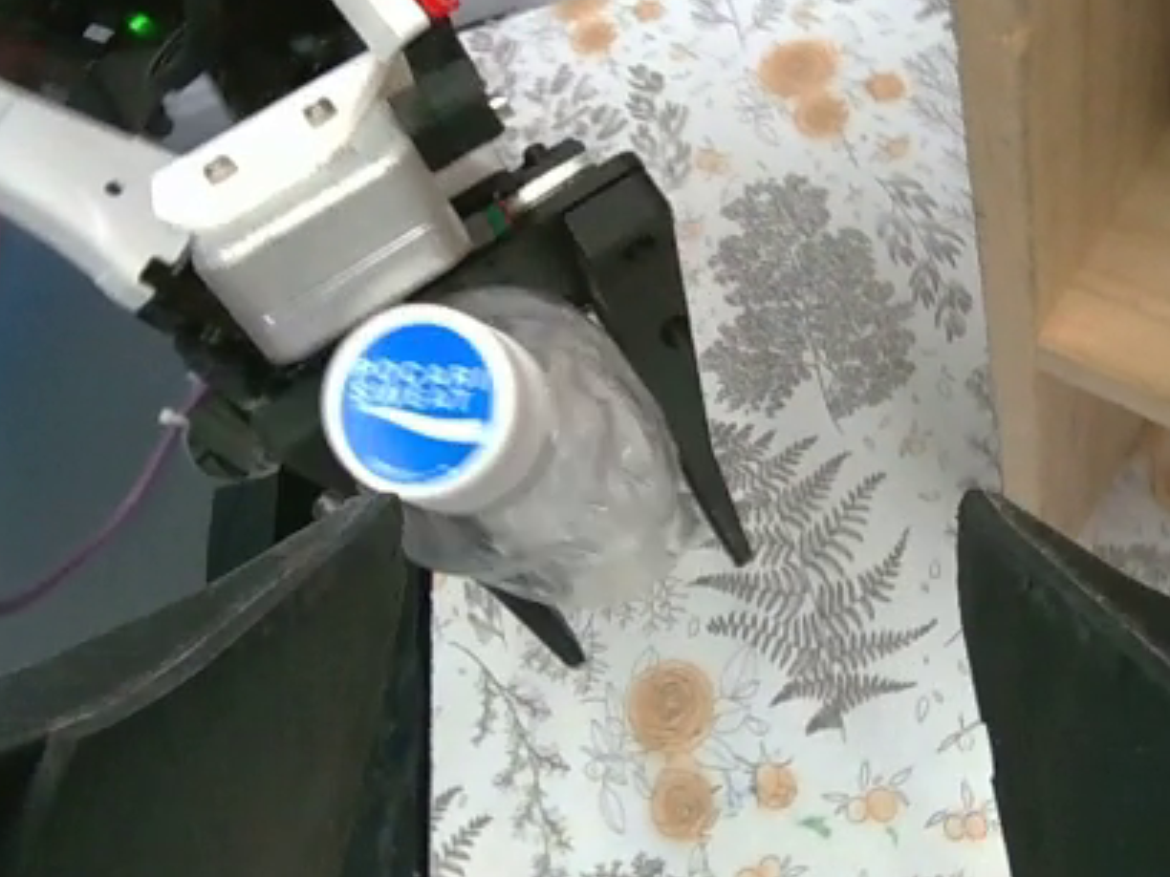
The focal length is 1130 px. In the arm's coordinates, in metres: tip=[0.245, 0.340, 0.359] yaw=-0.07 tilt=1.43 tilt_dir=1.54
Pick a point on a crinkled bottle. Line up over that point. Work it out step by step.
Crinkled bottle: pixel (560, 491)
Going straight down, the gripper lands at: (930, 873)
Error right in the image: about -0.030 m
Error up in the image: about 0.021 m
Image right, in the arm's axes = (cos(yaw), sin(yaw)) = (cos(-0.07), sin(-0.07)) = (0.998, -0.070)
Image up, in the arm's axes = (-sin(yaw), cos(yaw)) = (0.070, 0.998)
Move = error right * image right + error up * image up = -0.030 * (0.998, -0.070) + 0.021 * (0.070, 0.998) = (-0.028, 0.023) m
Goal = tip + move = (0.245, 0.340) + (-0.028, 0.023) = (0.217, 0.363) m
Distance to move = sqrt((-0.028)^2 + 0.023^2) = 0.036 m
Lined up before the move (within 0.02 m)? 0.036 >= 0.02, so no
